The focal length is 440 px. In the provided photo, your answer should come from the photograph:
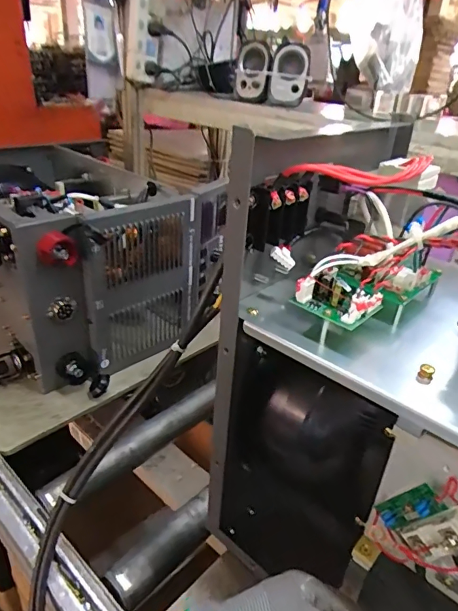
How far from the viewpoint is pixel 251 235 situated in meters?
0.345

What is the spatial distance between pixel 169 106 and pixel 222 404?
898 mm

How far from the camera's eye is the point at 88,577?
1.538 ft

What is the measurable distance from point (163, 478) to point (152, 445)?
236mm

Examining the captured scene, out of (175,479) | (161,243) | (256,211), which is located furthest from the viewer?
(175,479)

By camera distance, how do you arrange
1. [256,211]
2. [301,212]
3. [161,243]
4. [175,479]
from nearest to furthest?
1. [256,211]
2. [301,212]
3. [161,243]
4. [175,479]

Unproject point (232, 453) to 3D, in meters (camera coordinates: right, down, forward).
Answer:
(0.004, 0.166, 0.497)

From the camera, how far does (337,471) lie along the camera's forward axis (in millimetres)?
436

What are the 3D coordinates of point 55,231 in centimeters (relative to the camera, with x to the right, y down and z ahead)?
(-22.8, -9.7, 58.0)

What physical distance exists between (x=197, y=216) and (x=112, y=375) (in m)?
0.305

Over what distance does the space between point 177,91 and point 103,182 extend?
1.000ft

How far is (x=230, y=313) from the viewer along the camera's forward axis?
0.366 m

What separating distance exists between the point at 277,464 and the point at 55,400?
0.385 meters

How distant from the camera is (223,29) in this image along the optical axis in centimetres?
121.7

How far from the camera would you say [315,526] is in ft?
1.778

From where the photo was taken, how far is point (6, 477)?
0.563 metres

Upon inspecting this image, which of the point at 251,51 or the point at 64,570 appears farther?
the point at 251,51

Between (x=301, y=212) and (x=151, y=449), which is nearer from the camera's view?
(x=301, y=212)

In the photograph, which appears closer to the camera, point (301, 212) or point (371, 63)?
point (301, 212)

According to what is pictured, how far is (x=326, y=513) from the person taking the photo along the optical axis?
1.729 feet

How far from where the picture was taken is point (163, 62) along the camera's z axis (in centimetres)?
114.6

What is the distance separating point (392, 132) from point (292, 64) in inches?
21.34

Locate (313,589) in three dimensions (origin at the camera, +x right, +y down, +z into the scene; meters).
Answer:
(0.064, 0.215, 0.335)
